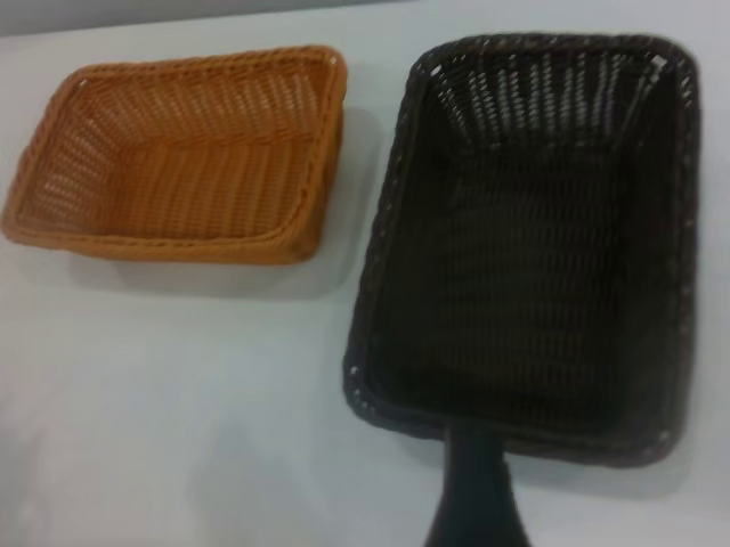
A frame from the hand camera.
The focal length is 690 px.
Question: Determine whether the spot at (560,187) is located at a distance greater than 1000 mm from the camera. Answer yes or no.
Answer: no

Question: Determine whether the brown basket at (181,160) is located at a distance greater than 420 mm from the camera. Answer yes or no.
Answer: yes

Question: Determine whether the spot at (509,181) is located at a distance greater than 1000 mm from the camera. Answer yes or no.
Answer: no

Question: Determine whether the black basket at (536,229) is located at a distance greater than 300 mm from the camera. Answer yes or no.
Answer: yes

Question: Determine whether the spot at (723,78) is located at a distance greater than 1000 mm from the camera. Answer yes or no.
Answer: no

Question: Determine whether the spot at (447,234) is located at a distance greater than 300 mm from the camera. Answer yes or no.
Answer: yes

